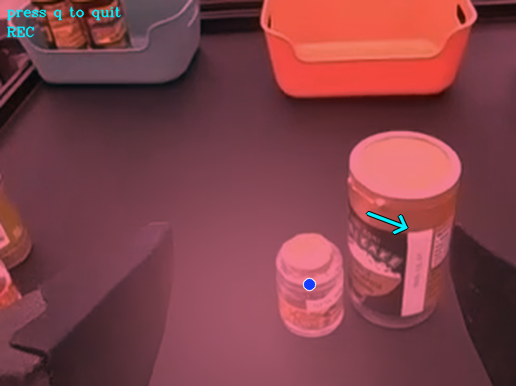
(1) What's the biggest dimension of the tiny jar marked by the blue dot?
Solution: Best guess, 6.6 centimetres.
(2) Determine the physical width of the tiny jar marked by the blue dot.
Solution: 4.1 centimetres
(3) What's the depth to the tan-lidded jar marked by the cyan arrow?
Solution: About 28.0 centimetres.
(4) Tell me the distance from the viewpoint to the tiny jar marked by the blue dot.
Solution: Its depth is about 30.9 centimetres.
